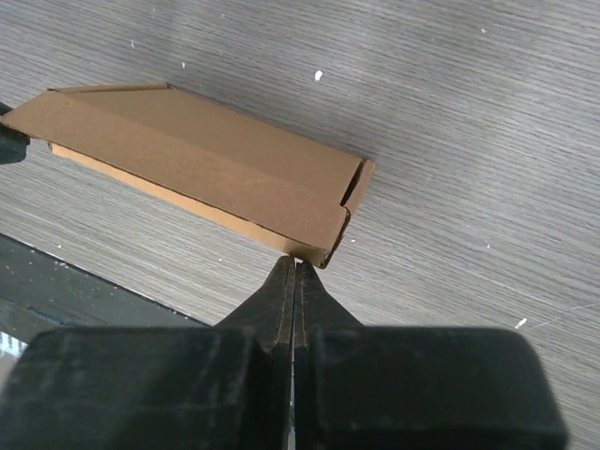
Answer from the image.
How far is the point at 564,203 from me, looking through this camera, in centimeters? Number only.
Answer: 18.9
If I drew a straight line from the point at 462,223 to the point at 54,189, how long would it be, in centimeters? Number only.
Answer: 28.1
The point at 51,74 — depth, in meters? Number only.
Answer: 0.236
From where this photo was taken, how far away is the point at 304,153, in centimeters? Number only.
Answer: 17.9
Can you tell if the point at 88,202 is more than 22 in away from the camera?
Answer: No
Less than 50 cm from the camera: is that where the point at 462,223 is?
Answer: Yes
